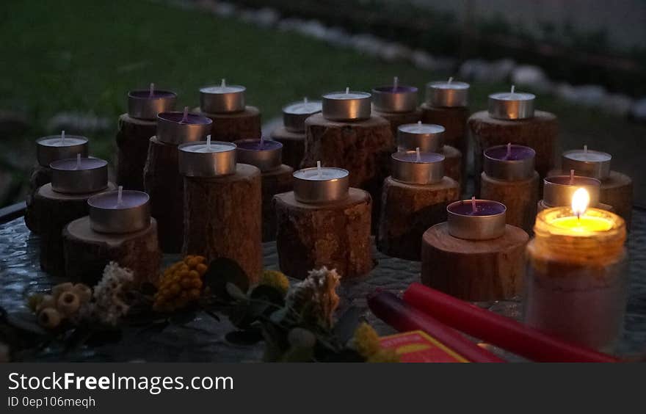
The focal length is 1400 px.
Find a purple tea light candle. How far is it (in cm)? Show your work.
Pixel: (120, 211)
Edge pixels: (89, 213), (150, 209)
Apparent span = √((150 - 89)² + (213 - 209)²) = 61 px
Actual span ≈ 3.8 cm
Depth = focal length · actual span / apparent span = 1400 · 3.8 / 61 = 87.2 cm
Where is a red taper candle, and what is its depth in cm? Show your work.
Pixel: (498, 328)
Edge pixels: (404, 293), (618, 360)
Apparent span = √((618 - 404)² + (360 - 293)²) = 224 px
Actual span ≈ 13.2 cm
Depth = focal length · actual span / apparent span = 1400 · 13.2 / 224 = 82.5 cm
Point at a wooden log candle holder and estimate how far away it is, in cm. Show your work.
Pixel: (222, 205)
Edge pixels: (202, 142), (251, 282)
Apparent span = √((251 - 202)² + (282 - 142)²) = 148 px
Actual span ≈ 9.5 cm
Depth = focal length · actual span / apparent span = 1400 · 9.5 / 148 = 89.9 cm
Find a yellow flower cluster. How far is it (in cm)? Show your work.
Pixel: (180, 284)
Edge pixels: (158, 310), (202, 257)
Apparent span = √((202 - 158)² + (310 - 257)²) = 69 px
Actual span ≈ 4.2 cm
Depth = focal length · actual span / apparent span = 1400 · 4.2 / 69 = 85.2 cm
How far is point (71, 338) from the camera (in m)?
0.830
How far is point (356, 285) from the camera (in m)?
0.927
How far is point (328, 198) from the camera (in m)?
0.918
